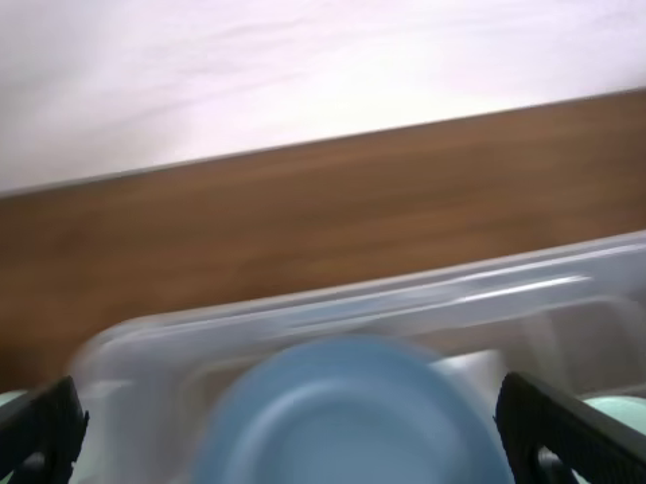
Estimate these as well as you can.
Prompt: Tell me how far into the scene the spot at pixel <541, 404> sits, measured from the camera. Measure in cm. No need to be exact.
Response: 8 cm.

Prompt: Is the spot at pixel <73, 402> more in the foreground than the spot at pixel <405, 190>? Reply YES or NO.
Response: YES.

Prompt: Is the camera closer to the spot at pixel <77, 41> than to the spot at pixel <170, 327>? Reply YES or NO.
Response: NO.

